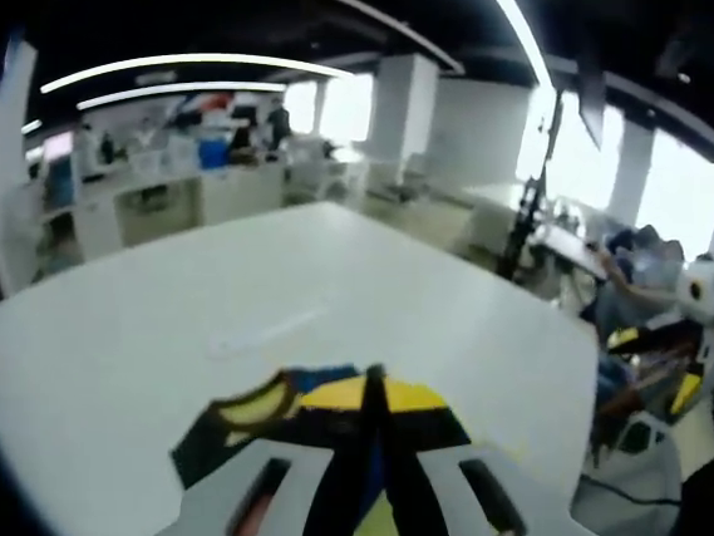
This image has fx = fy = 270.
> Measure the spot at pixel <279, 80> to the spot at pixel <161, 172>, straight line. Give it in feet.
15.8
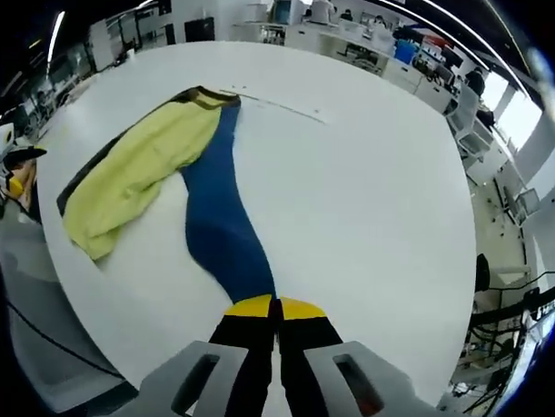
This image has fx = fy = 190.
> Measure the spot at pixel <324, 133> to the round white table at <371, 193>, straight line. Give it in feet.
0.5
